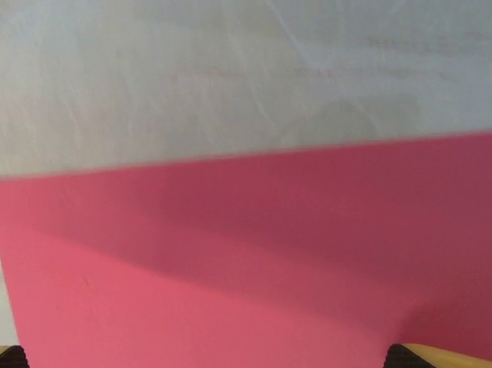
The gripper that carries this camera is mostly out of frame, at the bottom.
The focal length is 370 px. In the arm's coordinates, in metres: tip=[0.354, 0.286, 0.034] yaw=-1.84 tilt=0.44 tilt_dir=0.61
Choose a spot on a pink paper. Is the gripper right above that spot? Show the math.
Pink paper: pixel (215, 303)
Going straight down, the gripper lands at: (229, 327)
Gap right in the picture: about -0.004 m
Gap up in the picture: about 0.007 m
Picture right, in the arm's axes = (cos(yaw), sin(yaw)) = (cos(-1.84), sin(-1.84)) = (-0.266, -0.964)
Picture up, in the arm's axes = (-sin(yaw), cos(yaw)) = (0.964, -0.266)
Move = gap right * picture right + gap up * picture up = -0.004 * (-0.266, -0.964) + 0.007 * (0.964, -0.266) = (0.008, 0.002) m
New position = tip + move = (0.354, 0.286) + (0.008, 0.002) = (0.362, 0.288) m
Length of the move = sqrt(0.008^2 + 0.002^2) = 0.008 m
Lined up (within 0.02 m)? 0.008 < 0.02, so yes
